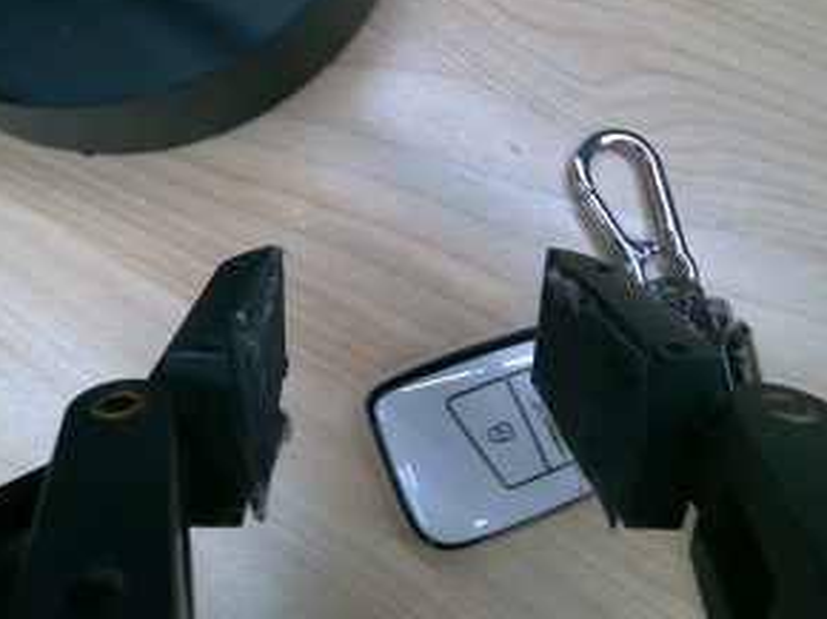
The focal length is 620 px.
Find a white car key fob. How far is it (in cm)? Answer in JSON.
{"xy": [463, 454], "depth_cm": 13.5}
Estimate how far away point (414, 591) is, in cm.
14.3
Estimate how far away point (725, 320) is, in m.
0.140
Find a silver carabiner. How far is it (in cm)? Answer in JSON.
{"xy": [620, 198], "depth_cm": 15.5}
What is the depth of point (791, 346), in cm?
15.0
